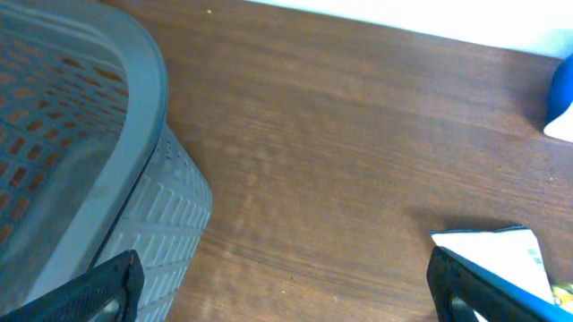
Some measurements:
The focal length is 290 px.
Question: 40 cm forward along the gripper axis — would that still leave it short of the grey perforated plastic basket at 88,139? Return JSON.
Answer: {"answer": false}

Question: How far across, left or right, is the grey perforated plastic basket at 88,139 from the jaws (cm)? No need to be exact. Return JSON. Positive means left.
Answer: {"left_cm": 29}

